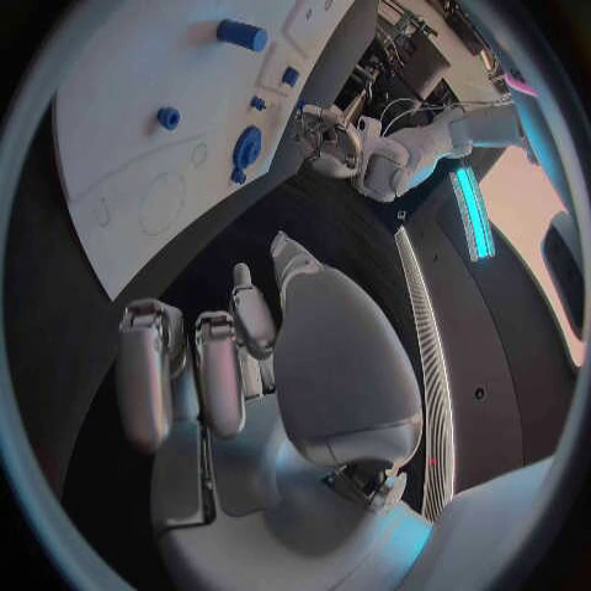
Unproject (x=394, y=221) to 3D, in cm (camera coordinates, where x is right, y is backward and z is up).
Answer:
(181.2, -248.3, 105.2)

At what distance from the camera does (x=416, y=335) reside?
138.9 centimetres

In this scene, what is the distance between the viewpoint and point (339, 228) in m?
1.473

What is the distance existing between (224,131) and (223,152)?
0.090ft

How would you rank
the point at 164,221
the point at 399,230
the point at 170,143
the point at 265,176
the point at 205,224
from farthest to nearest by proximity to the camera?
the point at 399,230
the point at 265,176
the point at 205,224
the point at 164,221
the point at 170,143

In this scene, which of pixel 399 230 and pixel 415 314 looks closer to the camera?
pixel 415 314

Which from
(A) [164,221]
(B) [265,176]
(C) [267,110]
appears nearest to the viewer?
(A) [164,221]

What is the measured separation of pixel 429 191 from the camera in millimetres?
1989

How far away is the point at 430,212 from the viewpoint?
6.209 feet

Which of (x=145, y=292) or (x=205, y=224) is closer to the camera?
(x=145, y=292)

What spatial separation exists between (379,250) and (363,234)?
0.866ft

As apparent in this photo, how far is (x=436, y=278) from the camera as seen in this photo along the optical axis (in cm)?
143.6

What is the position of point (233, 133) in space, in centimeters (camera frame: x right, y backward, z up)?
(-7.9, -17.6, 17.6)

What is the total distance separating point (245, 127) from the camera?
0.620ft

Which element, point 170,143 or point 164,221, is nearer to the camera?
point 170,143

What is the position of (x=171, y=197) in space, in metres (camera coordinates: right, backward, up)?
(-0.134, -0.145, 0.088)

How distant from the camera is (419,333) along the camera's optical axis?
4.428 ft

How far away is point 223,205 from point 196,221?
75 millimetres

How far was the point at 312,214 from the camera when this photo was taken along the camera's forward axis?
4.360 feet

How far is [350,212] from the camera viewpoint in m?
1.805

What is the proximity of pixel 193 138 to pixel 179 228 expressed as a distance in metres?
0.101

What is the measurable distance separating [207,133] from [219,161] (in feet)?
0.178

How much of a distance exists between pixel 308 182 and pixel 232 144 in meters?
1.621
